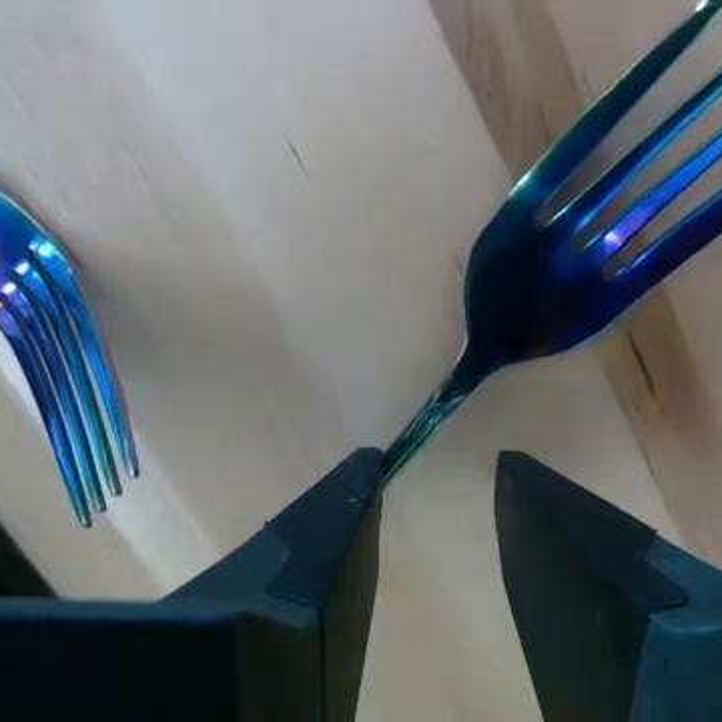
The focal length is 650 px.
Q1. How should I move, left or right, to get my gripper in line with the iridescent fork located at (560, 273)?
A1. right

